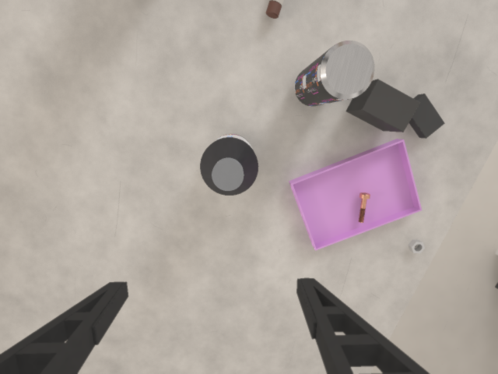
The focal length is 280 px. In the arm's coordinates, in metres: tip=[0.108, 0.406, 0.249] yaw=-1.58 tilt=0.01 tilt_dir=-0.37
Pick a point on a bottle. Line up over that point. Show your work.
Bottle: pixel (229, 167)
Going straight down, the gripper lands at: (228, 186)
Error right in the picture ≈ 0.001 m
Error up in the picture ≈ 0.017 m
Picture right, in the arm's axes = (cos(yaw), sin(yaw)) = (cos(-1.58), sin(-1.58)) = (-0.009, -1.000)
Picture up, in the arm's axes = (-sin(yaw), cos(yaw)) = (1.000, -0.009)
Move = error right · picture right + error up · picture up = 0.001 · (-0.009, -1.000) + 0.017 · (1.000, -0.009) = (0.017, -0.001) m
Target = tip + move = (0.108, 0.406) + (0.017, -0.001) = (0.125, 0.405) m
Distance to move = √(0.017² + (-0.001)²) = 0.017 m
Already lined up (within 0.02 m)? 0.017 < 0.02, so yes
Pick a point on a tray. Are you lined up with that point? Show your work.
Tray: pixel (342, 187)
Going straight down, the gripper lands at: (228, 186)
Error right in the picture ≈ 0.169 m
Error up in the picture ≈ -0.038 m
Picture right, in the arm's axes = (cos(yaw), sin(yaw)) = (cos(-1.58), sin(-1.58)) = (-0.009, -1.000)
Picture up, in the arm's axes = (-sin(yaw), cos(yaw)) = (1.000, -0.009)
Move = error right · picture right + error up · picture up = 0.169 · (-0.009, -1.000) + (-0.038) · (1.000, -0.009) = (-0.040, -0.169) m
Target = tip + move = (0.108, 0.406) + (-0.040, -0.169) = (0.068, 0.237) m
Distance to move = √((-0.040)² + (-0.169)²) = 0.174 m
Lined up (within 0.02 m)? 0.174 ≥ 0.02, so no
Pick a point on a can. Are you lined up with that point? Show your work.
Can: pixel (336, 75)
Going straight down, the gripper lands at: (228, 186)
Error right in the picture ≈ 0.103 m
Error up in the picture ≈ 0.102 m
Picture right, in the arm's axes = (cos(yaw), sin(yaw)) = (cos(-1.58), sin(-1.58)) = (-0.009, -1.000)
Picture up, in the arm's axes = (-sin(yaw), cos(yaw)) = (1.000, -0.009)
Move = error right · picture right + error up · picture up = 0.103 · (-0.009, -1.000) + 0.102 · (1.000, -0.009) = (0.101, -0.104) m
Target = tip + move = (0.108, 0.406) + (0.101, -0.104) = (0.209, 0.302) m
Distance to move = √(0.101² + (-0.104)²) = 0.145 m
Lined up (within 0.02 m)? 0.145 ≥ 0.02, so no
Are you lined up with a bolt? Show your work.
Bolt: pixel (362, 206)
Going straight down, the gripper lands at: (228, 186)
Error right in the picture ≈ 0.199 m
Error up in the picture ≈ -0.065 m
Picture right, in the arm's axes = (cos(yaw), sin(yaw)) = (cos(-1.58), sin(-1.58)) = (-0.009, -1.000)
Picture up, in the arm's axes = (-sin(yaw), cos(yaw)) = (1.000, -0.009)
Move = error right · picture right + error up · picture up = 0.199 · (-0.009, -1.000) + (-0.065) · (1.000, -0.009) = (-0.067, -0.198) m
Target = tip + move = (0.108, 0.406) + (-0.067, -0.198) = (0.041, 0.208) m
Distance to move = √((-0.067)² + (-0.198)²) = 0.209 m
Lined up (within 0.02 m)? 0.209 ≥ 0.02, so no
